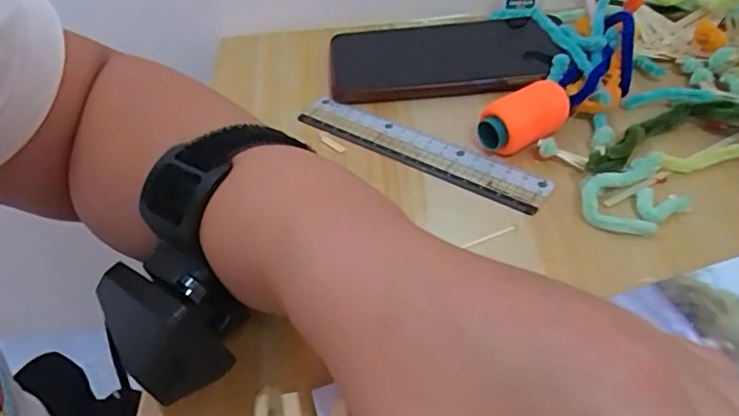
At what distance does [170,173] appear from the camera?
21.6cm

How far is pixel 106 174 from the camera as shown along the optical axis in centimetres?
26.8

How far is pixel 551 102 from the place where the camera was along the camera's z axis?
323mm

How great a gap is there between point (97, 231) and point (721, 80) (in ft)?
1.206

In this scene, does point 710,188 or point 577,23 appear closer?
point 710,188

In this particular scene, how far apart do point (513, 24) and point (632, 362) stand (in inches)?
13.97

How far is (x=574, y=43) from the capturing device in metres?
0.374

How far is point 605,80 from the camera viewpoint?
346 millimetres

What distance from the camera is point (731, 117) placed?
32.2 cm

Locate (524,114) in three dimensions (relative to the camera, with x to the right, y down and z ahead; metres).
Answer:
(0.086, -0.052, 0.320)

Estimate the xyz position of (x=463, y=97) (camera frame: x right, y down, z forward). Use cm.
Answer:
(6.1, -7.2, 37.3)

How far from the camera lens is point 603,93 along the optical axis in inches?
13.27

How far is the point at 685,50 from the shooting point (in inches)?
15.50

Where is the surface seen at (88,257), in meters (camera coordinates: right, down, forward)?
(-0.249, 0.044, 0.503)

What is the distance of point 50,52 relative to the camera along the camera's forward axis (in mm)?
249

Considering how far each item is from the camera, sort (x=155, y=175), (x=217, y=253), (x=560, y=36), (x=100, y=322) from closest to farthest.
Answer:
1. (x=217, y=253)
2. (x=155, y=175)
3. (x=560, y=36)
4. (x=100, y=322)

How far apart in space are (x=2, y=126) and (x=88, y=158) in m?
0.040

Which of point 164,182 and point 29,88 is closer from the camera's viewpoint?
point 164,182

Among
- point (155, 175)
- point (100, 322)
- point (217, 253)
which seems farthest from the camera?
point (100, 322)

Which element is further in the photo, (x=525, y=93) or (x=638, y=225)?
(x=525, y=93)

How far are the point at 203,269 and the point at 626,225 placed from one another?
199 mm

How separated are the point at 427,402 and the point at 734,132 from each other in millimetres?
284
